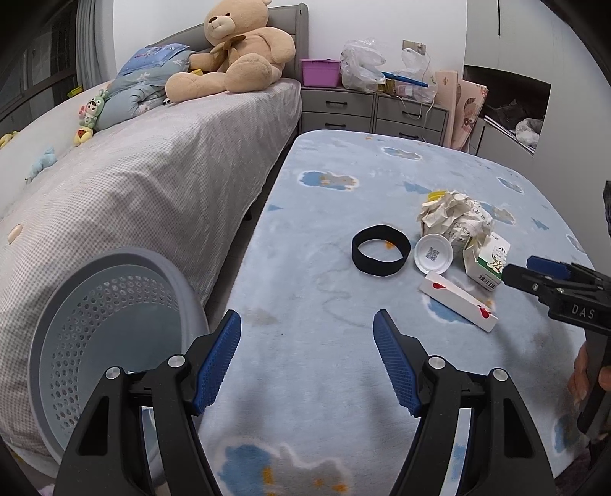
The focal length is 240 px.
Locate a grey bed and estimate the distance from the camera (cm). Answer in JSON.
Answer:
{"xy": [153, 172], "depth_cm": 35.2}

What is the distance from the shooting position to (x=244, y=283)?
20.5 cm

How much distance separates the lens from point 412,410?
60 millimetres

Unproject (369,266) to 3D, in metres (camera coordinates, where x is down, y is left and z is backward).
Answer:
(0.005, -0.056, -0.206)

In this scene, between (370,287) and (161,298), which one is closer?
(370,287)

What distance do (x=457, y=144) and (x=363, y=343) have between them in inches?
63.31

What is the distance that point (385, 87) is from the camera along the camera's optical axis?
1.135 meters

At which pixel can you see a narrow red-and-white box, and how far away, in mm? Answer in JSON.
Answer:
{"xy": [458, 301], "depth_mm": 177}

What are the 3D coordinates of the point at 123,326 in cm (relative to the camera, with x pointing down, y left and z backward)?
(9.7, 27.1, -25.9)

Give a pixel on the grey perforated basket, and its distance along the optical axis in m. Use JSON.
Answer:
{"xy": [115, 305], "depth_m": 0.242}

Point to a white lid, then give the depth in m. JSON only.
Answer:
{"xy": [434, 254], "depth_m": 0.212}

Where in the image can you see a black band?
[378,267]

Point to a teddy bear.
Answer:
[237, 50]

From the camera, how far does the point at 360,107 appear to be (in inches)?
46.22

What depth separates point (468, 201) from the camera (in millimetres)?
200

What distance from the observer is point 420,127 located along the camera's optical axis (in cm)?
117.1

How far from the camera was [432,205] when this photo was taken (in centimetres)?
20.2

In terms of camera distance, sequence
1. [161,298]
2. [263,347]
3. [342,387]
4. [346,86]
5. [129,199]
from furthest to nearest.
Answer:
1. [346,86]
2. [129,199]
3. [161,298]
4. [263,347]
5. [342,387]

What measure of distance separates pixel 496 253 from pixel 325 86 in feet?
4.594

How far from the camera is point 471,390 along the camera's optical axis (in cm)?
6.1

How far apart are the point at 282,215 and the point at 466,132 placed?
153.5 centimetres

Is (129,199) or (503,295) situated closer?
(503,295)

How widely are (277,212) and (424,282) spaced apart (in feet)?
0.589
